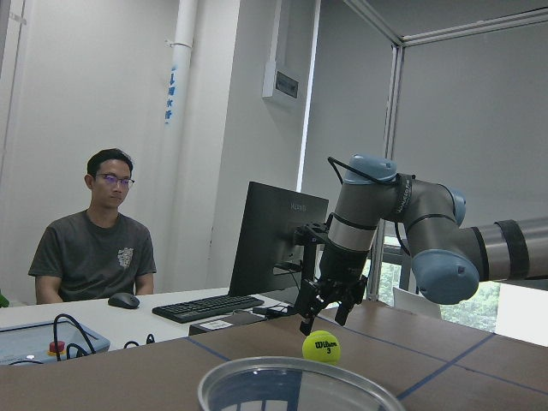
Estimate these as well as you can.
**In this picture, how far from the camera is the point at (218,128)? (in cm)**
241.5cm

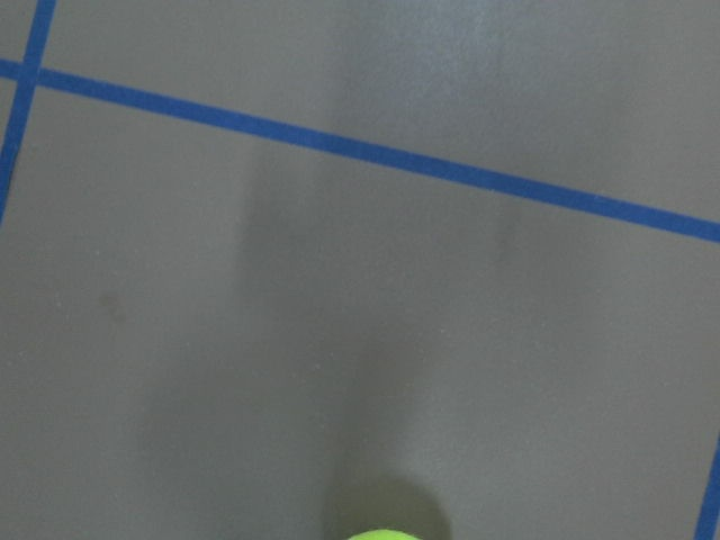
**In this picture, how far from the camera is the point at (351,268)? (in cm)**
27.3cm

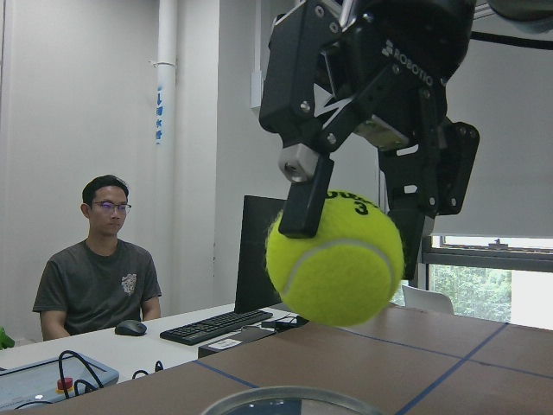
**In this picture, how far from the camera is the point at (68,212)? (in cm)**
234.2cm

